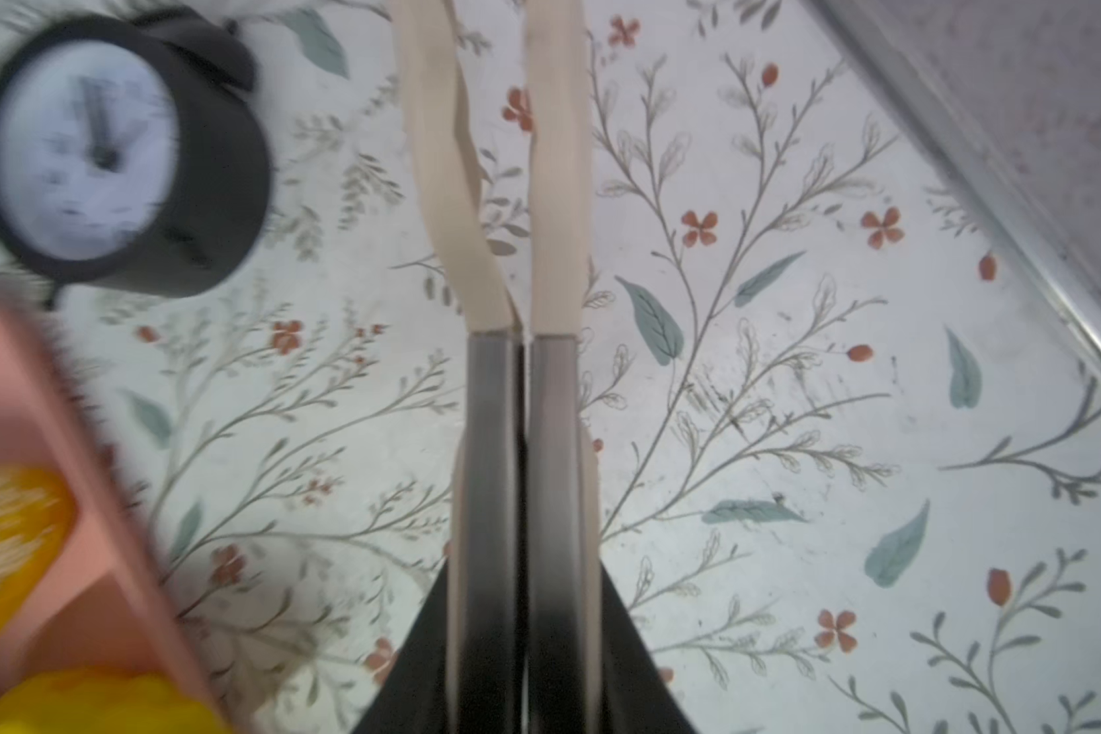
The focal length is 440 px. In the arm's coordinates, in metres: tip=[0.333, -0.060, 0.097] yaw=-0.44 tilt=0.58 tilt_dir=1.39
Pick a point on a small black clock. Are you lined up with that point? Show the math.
Small black clock: pixel (114, 154)
Where the gripper would land: (551, 489)
Offset right in the picture ≈ -0.153 m
Offset up in the picture ≈ 0.115 m
Picture right, in the arm's axes = (cos(yaw), sin(yaw)) = (cos(-0.44), sin(-0.44)) = (0.905, -0.426)
Picture up, in the arm's axes = (-sin(yaw), cos(yaw)) = (0.426, 0.905)
Move = offset right × picture right + offset up × picture up = -0.153 × (0.905, -0.426) + 0.115 × (0.426, 0.905) = (-0.089, 0.169) m
Goal = tip + move = (0.333, -0.060) + (-0.089, 0.169) = (0.244, 0.109) m
Distance to move = √((-0.089)² + 0.169²) = 0.191 m
Lined up (within 0.02 m)? 0.191 ≥ 0.02, so no
